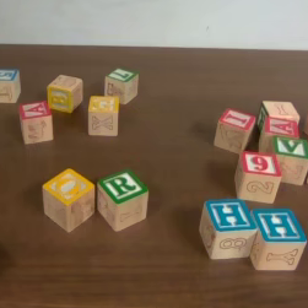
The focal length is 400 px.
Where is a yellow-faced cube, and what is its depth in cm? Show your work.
Position in the image: (69, 199)
Edges: (48, 179), (88, 219)
Span in pixels = sqrt((88 - 48)**2 + (219 - 179)**2) = 57 px
Real span ~ 4.6 cm
Depth = focal length * real span / span in pixels = 400 * 4.6 / 57 = 32.3 cm
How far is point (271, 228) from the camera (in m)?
0.279
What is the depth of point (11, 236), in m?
0.310
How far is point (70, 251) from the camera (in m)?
0.298
